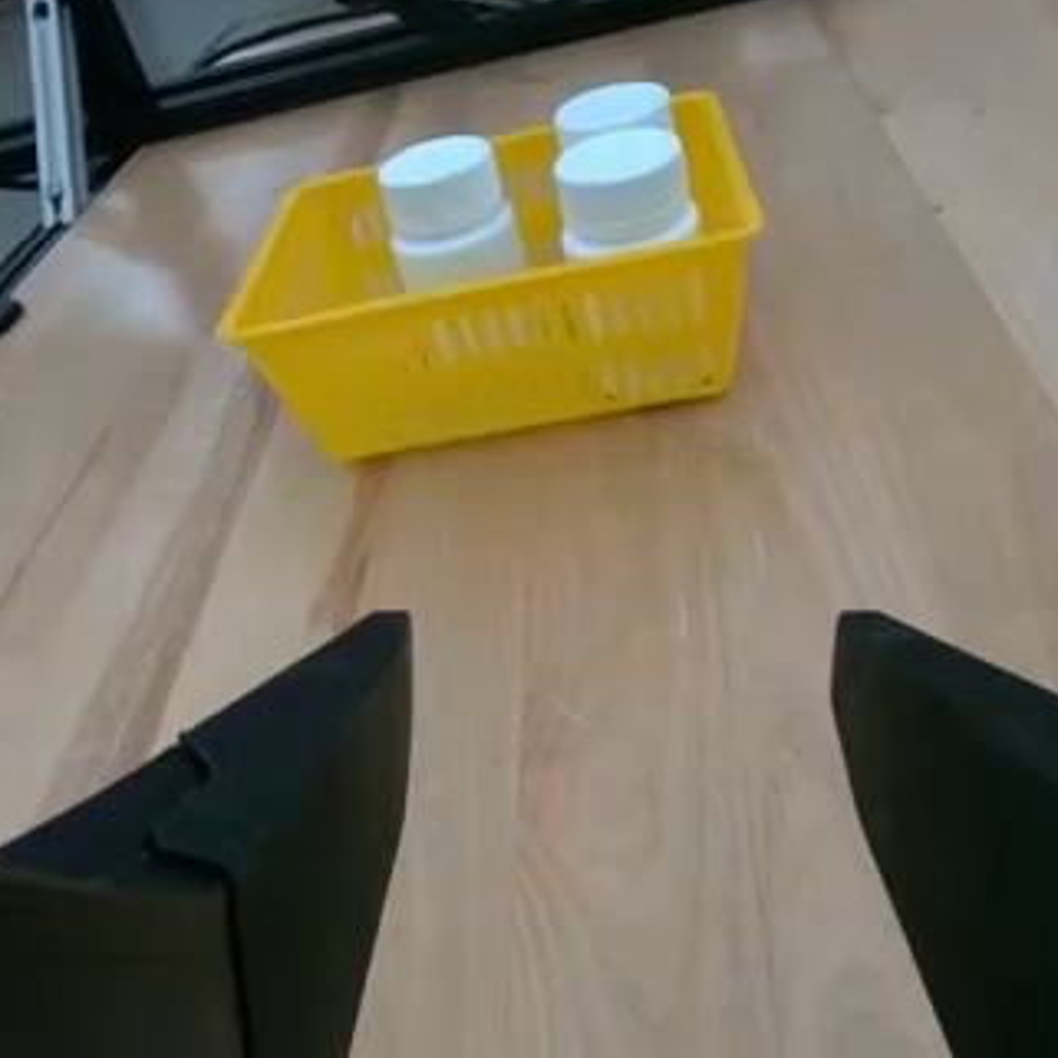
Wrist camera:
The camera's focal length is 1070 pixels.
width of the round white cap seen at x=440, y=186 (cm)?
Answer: ~3.5 cm
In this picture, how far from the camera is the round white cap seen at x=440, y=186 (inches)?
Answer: ~12.4 in
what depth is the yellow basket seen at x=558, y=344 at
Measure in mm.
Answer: ~302 mm
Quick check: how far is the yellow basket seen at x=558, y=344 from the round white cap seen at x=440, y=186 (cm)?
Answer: ~6.1 cm
